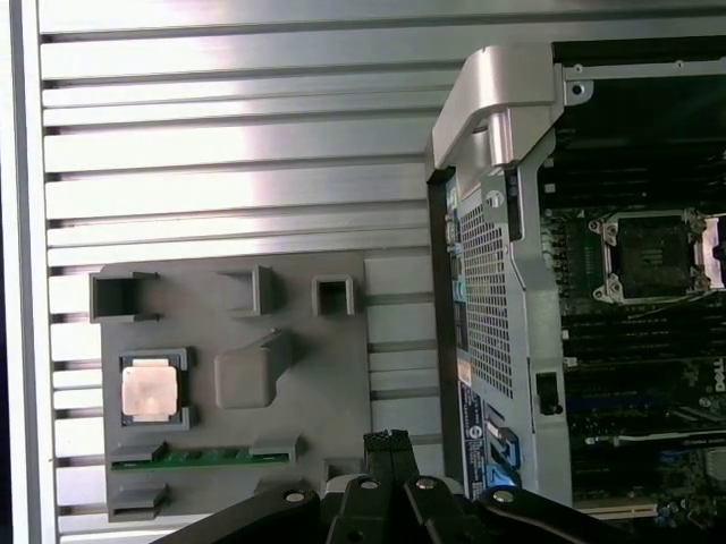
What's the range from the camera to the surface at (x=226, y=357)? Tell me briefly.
The surface at (x=226, y=357) sits about 23.3cm away.
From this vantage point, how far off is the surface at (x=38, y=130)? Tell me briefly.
Approximately 37.9cm.
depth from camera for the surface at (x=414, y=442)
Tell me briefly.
I'd say 37.6cm.
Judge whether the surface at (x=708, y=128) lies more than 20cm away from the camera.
Yes
